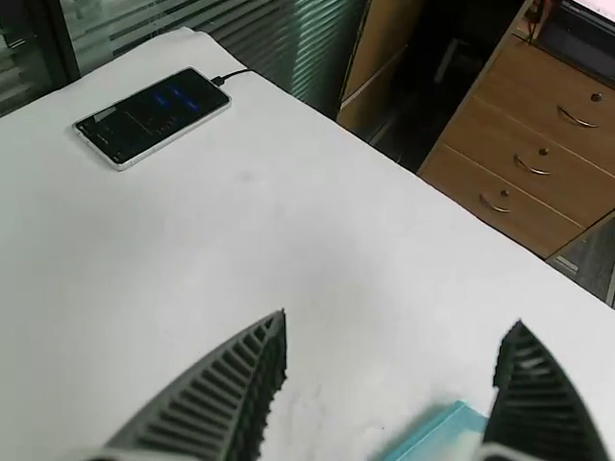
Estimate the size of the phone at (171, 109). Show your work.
True size ~ 13.8 cm
Endpoints: (94, 148), (217, 87)
Size in pixels = sqrt((217 - 94)**2 + (148 - 87)**2) = 137 px
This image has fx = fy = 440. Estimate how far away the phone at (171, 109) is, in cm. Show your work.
Depth = focal length * true size / size in pixels = 440 * 13.8 / 137 = 44.3 cm
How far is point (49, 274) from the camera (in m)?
0.35
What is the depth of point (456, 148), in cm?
114.9
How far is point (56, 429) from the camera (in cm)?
31.1
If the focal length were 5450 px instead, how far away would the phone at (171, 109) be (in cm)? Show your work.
Depth = focal length * true size / size in pixels = 5450 * 13.8 / 137 = 549.0 cm
